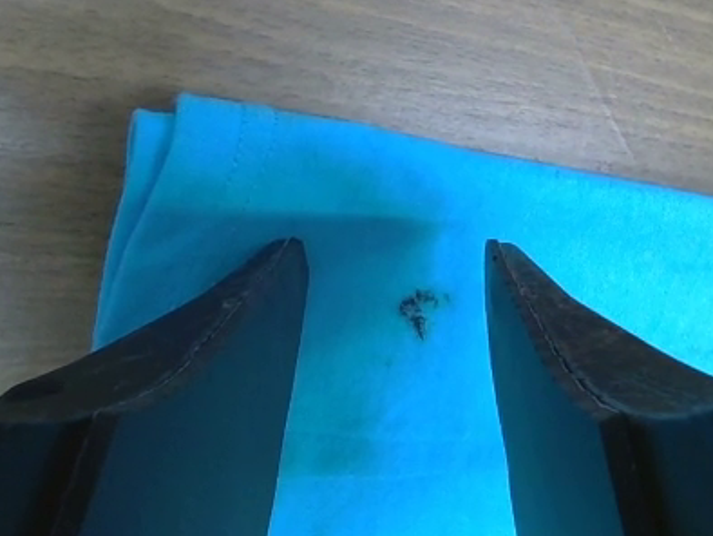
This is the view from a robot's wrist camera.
**Question:** Are the gripper fingertips closer than 2 inches to the cloth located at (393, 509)? Reply YES or NO.
**Answer:** NO.

